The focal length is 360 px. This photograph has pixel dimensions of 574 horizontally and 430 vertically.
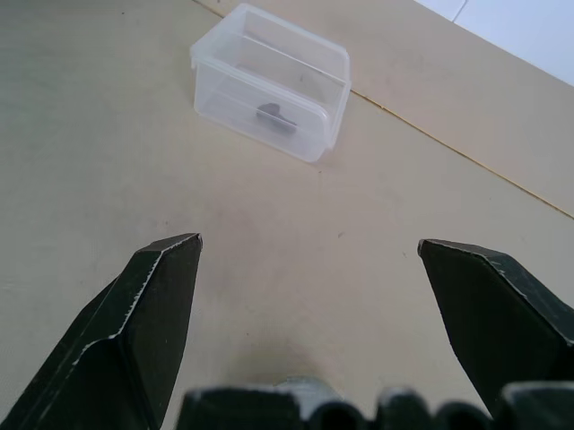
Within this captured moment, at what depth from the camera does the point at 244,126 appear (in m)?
0.246

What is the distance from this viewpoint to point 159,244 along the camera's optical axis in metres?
0.086

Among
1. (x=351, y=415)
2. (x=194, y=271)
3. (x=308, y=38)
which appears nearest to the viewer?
(x=351, y=415)

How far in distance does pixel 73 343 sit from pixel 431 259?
8.4 centimetres

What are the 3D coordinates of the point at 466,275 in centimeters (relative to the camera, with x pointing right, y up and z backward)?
(4.1, -1.4, -7.9)

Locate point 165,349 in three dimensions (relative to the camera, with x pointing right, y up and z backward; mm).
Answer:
(-24, -28, -72)

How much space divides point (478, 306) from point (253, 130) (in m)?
0.198

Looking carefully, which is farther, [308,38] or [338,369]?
[308,38]

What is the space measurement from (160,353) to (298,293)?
0.405ft

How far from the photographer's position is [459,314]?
82 millimetres

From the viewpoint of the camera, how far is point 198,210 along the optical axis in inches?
7.91

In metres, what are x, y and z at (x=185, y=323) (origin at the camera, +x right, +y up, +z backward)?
(-0.024, -0.028, -0.087)

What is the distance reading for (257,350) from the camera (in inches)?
6.50

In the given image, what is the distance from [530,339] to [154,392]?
0.226 feet

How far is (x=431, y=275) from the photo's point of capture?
0.317 ft

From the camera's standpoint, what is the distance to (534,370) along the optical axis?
2.42 inches

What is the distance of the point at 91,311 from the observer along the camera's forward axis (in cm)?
6.1

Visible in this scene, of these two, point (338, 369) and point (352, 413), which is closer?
point (352, 413)

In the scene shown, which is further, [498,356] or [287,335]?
[287,335]

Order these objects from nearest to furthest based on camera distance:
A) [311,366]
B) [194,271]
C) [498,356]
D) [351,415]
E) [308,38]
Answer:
[351,415], [498,356], [194,271], [311,366], [308,38]

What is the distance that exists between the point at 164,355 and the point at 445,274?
0.225 feet

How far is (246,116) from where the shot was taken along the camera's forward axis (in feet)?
0.779

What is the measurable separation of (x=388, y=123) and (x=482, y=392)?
28.7cm
